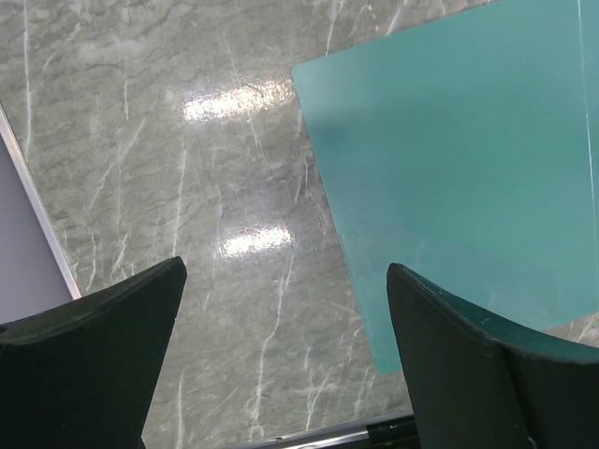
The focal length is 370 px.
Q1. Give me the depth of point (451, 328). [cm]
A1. Around 8.7 centimetres.

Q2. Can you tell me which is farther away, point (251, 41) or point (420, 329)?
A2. It would be point (251, 41).

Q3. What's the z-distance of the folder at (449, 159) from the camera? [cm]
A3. Maybe 31.8 centimetres.

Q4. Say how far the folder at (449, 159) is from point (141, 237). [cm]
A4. Roughly 28.0 centimetres in a straight line.

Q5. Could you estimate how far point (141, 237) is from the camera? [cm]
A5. I'd estimate 32.5 centimetres.

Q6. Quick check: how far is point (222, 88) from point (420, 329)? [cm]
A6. ~25.3 centimetres

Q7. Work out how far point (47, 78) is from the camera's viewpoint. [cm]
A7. About 28.5 centimetres from the camera.

